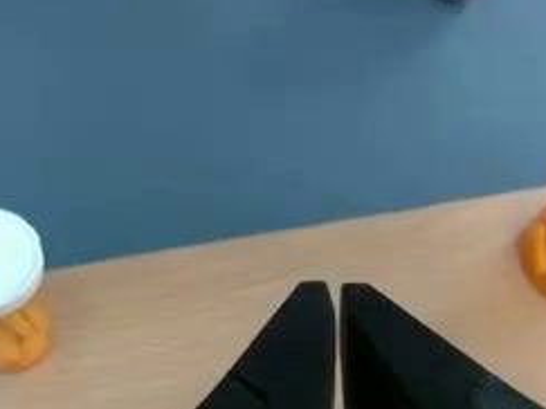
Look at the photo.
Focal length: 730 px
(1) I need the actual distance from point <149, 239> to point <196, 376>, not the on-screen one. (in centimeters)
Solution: 8.2 centimeters
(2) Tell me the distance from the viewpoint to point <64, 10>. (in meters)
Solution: 0.346 meters
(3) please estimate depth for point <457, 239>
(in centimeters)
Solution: 27.2 centimeters
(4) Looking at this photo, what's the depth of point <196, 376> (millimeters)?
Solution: 231 millimeters
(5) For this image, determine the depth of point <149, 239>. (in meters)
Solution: 0.298 meters
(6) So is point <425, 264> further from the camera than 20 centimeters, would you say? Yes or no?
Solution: Yes
